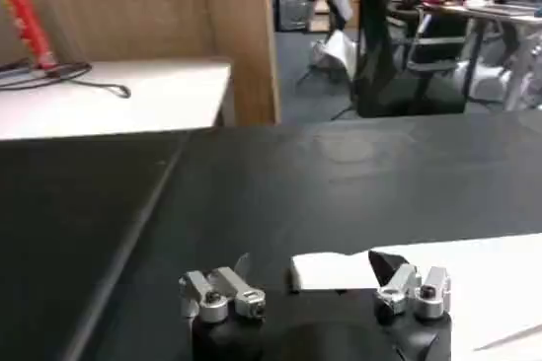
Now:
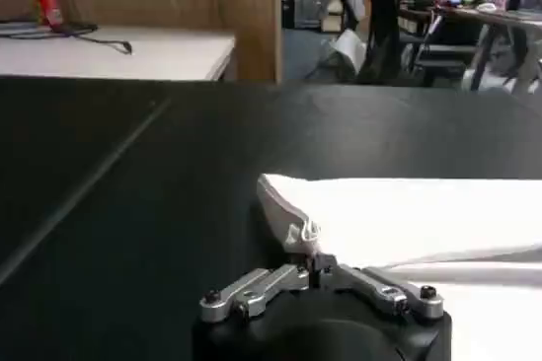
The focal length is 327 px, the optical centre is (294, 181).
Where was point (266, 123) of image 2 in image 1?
[276, 176]
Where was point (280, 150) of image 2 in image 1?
[295, 209]
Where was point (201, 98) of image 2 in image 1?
[207, 149]
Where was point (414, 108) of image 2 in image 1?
[419, 143]
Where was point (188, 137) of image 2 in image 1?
[201, 201]
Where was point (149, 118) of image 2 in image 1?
[159, 181]
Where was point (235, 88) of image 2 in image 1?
[239, 133]
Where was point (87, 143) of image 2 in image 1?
[103, 219]
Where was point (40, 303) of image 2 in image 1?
out of view
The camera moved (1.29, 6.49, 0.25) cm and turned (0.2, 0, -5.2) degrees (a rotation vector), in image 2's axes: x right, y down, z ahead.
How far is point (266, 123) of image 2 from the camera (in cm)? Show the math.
In image 1: (276, 176)
Lens distortion: small
With the camera's turn undone = (276, 176) rotated by (-0.2, 0, 5.2) degrees = (276, 176)
Parallax in y = 176 - 123 = 53 px
Pixels from centre = 176 - 181 = -5 px
Depth = (focal length * move down - pixels from centre * move ahead) / parallax = (327 * 6.49 - (-5) * 0.25) / 53 = (2122.23 - (-1.25)) / 53 = 2123.48 / 53 = 40.1 cm
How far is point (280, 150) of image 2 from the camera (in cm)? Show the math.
In image 1: (295, 209)
Lens distortion: small
With the camera's turn undone = (295, 209) rotated by (-0.2, 0, 5.2) degrees = (292, 210)
Parallax in y = 210 - 150 = 60 px
Pixels from centre = 210 - 181 = 29 px
Depth = (focal length * move down - pixels from centre * move ahead) / parallax = (327 * 6.49 - 29 * 0.25) / 60 = (2122.23 - 7.25) / 60 = 2114.98 / 60 = 35.2 cm
